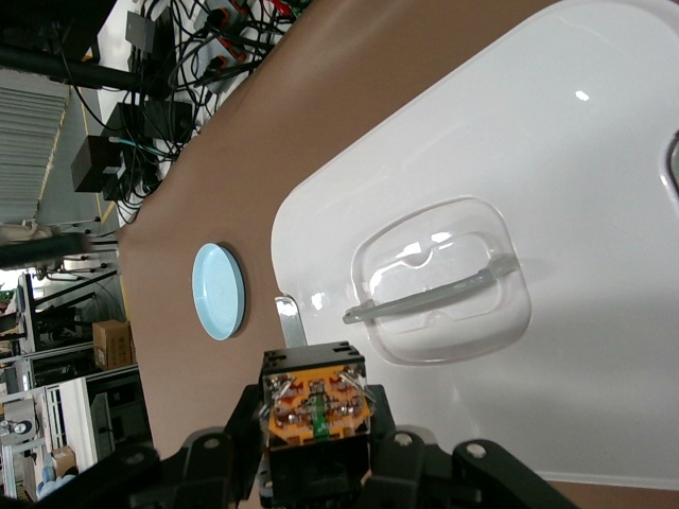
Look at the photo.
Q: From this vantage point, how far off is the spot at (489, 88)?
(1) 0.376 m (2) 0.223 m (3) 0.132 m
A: 2
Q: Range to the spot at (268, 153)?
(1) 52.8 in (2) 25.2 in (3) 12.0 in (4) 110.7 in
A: 2
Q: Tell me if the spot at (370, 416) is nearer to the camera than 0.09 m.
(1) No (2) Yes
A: 1
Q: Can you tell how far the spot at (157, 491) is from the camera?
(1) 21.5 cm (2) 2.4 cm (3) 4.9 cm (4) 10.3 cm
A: 4
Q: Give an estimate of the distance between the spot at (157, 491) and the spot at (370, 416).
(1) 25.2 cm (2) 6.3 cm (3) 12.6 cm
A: 2
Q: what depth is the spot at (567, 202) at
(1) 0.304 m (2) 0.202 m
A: 2
